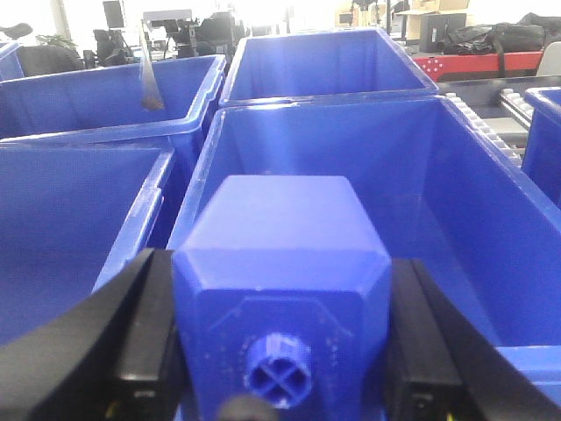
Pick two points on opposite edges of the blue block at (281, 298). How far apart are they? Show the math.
Physical size ≈ 4.0 cm
Edges: (174, 298), (389, 298)
Size in pixels = 389 − 174 = 215 px
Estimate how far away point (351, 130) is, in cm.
66.7
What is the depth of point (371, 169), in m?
0.698
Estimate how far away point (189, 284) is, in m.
0.075
